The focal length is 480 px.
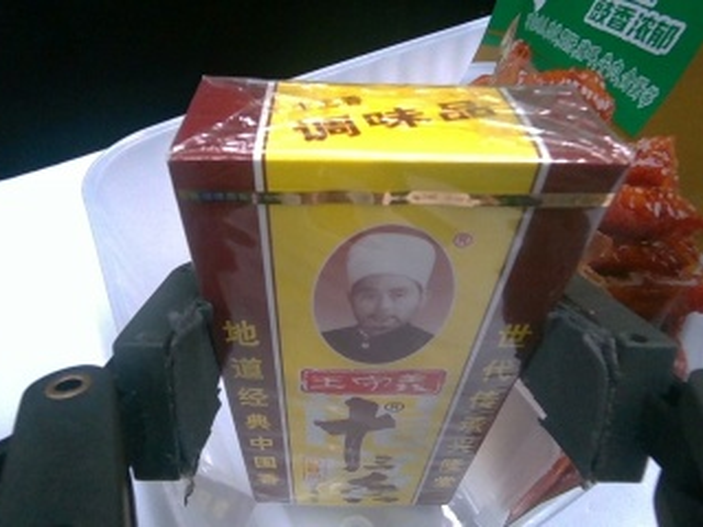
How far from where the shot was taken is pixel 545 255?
0.208ft

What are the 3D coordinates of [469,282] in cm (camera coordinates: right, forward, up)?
(1.6, 6.6, -0.3)

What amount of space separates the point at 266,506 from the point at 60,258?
17.9cm

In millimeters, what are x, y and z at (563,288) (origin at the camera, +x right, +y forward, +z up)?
(30, 68, -4)

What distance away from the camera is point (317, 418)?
91 mm

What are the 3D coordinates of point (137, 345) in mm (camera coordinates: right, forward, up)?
(-29, 63, -11)

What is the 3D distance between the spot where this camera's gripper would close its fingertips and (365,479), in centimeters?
4.6

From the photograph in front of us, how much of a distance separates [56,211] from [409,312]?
281 millimetres

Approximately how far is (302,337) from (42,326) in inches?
7.83

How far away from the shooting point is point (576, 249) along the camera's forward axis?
6.3 cm

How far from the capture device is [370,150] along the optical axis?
53mm

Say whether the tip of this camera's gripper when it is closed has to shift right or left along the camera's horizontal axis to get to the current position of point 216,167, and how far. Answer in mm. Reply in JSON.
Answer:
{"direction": "left", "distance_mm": 18}

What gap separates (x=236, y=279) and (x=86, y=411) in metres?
0.025

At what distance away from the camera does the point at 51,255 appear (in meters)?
0.251

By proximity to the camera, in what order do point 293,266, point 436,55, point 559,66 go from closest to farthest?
1. point 293,266
2. point 559,66
3. point 436,55

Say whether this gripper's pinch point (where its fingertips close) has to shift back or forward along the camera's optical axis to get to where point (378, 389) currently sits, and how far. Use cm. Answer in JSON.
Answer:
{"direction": "back", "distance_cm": 2.9}

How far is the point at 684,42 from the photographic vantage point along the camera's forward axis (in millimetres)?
101

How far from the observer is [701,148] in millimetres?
96

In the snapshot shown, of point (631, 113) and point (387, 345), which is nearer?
point (387, 345)

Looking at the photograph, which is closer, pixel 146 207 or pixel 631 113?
pixel 631 113

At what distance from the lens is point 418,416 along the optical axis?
0.090 metres

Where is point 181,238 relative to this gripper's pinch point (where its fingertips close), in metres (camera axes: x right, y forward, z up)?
(-0.067, 0.063, 0.016)

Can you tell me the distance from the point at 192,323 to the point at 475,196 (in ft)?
0.141

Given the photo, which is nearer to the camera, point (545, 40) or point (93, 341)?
point (545, 40)

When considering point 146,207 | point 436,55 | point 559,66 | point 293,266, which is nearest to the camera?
point 293,266

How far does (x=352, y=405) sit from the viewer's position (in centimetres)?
8.7
